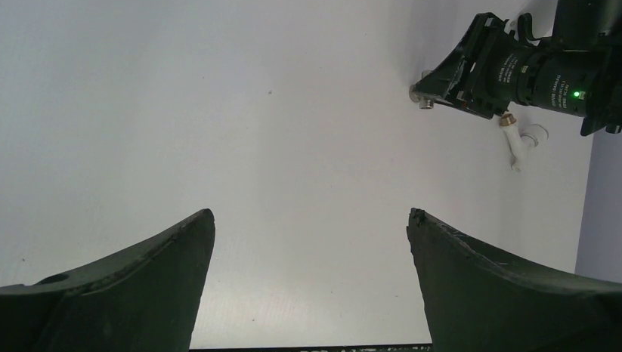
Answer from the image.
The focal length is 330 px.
Let me know the depth of the spot at (177,340).
Around 0.109 meters.
Let me know the depth of the spot at (230,146).
Around 0.350 meters.
Let me know the depth of the spot at (611,47).
Around 0.258 meters.
Let me know the depth of the spot at (455,147).
Around 0.513 meters.
Let me know the depth of the spot at (410,305).
Around 0.476 meters.
Let me know the depth of the spot at (321,177).
Around 0.402 meters.
If I drew a straight line from the spot at (466,191) to the spot at (611,47), how long would it be?
Around 0.300 meters.
What is the Euclidean distance between the spot at (230,146) and the spot at (455,147)?
Around 0.356 meters.
